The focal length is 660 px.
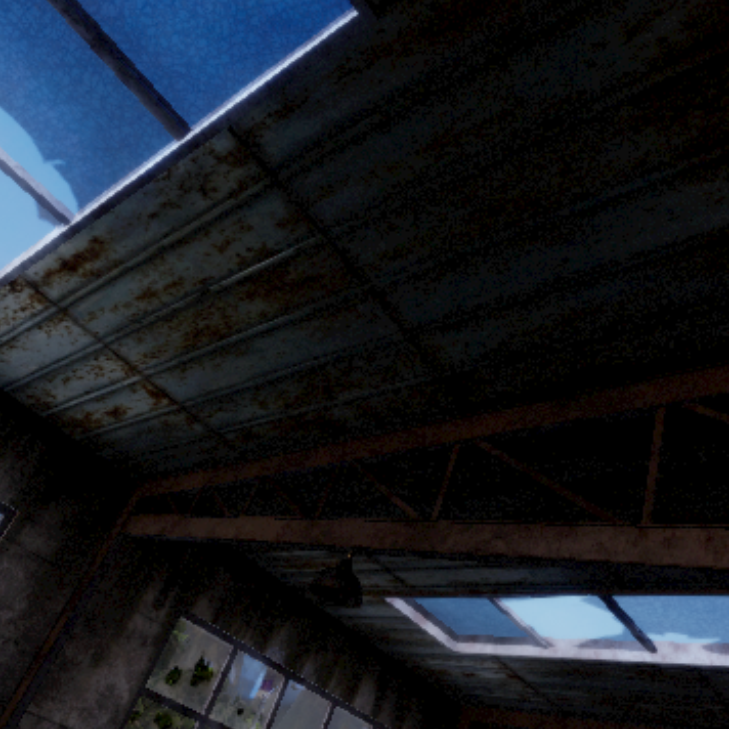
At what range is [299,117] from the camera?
362cm

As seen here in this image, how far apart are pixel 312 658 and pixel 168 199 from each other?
7785mm

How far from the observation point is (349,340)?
495 cm

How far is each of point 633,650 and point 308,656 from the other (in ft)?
15.0

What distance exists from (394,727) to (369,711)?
0.72 metres

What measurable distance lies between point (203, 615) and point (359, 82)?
7.33 metres

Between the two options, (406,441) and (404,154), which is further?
(406,441)

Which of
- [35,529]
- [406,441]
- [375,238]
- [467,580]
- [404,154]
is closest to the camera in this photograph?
[404,154]

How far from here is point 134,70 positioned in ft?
12.4

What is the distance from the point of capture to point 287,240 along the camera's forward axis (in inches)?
171

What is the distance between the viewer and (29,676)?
22.3 ft

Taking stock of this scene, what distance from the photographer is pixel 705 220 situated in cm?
346

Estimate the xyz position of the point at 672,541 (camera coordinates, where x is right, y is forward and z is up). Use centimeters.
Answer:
(170, 362, -98)

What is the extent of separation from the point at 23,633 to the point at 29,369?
2.88m

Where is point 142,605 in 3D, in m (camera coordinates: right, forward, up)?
(-2.75, 7.95, -2.98)

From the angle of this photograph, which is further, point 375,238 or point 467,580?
point 467,580

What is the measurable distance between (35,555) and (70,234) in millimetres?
4141

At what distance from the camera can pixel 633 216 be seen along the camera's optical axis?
3.54 metres

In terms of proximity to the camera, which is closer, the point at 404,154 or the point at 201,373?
the point at 404,154

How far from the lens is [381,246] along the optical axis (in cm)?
416

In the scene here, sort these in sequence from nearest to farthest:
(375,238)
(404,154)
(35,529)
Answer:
(404,154)
(375,238)
(35,529)

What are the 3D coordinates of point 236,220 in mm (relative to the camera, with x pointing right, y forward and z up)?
(-843, 4314, 941)

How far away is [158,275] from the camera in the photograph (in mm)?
4952
